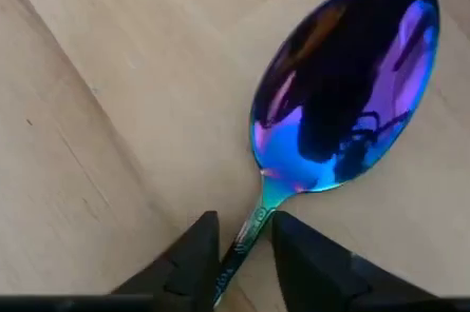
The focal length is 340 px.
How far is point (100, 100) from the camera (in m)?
0.11
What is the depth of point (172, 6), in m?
0.11
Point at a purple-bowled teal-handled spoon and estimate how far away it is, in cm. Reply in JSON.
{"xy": [343, 82], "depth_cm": 8.7}
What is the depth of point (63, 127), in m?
0.11
